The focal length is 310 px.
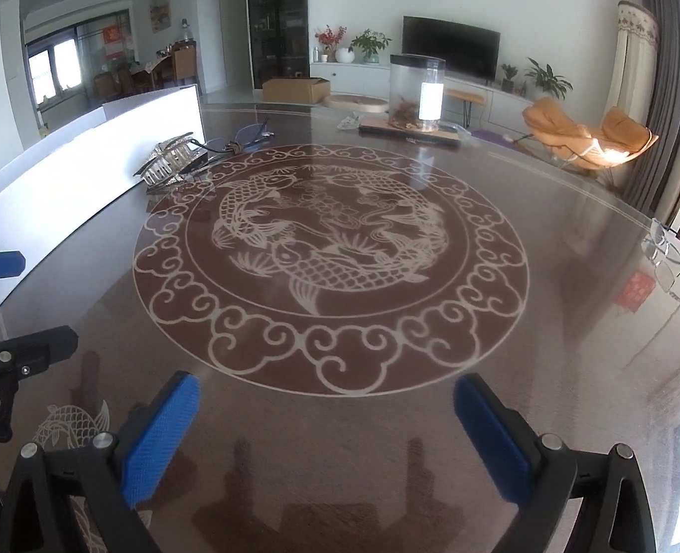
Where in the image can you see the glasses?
[245, 136]

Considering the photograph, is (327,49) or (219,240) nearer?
(219,240)

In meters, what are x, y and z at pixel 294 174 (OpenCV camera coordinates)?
(-0.049, -0.112, 0.320)

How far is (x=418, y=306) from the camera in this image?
191mm

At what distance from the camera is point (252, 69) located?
2876 mm

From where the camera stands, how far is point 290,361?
16.1cm

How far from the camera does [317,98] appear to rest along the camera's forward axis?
2.51m

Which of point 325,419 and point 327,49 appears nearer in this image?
point 325,419

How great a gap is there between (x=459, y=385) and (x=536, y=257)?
0.19 meters

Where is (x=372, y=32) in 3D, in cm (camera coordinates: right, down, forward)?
(33.2, -227.0, 218.5)

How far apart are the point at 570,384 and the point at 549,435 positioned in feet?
0.39

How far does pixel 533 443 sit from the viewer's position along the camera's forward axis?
0.208 feet

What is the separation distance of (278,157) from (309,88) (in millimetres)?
2577

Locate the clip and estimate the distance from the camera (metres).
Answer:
(169, 156), 0.293 metres

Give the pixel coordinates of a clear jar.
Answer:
[419, 93]

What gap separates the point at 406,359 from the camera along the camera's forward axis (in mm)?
163

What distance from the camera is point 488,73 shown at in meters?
1.95

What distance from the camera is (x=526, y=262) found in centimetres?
22.7

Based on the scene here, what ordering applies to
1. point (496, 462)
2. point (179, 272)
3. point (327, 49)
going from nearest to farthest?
point (496, 462)
point (179, 272)
point (327, 49)

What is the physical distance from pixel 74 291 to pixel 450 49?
291.4 cm
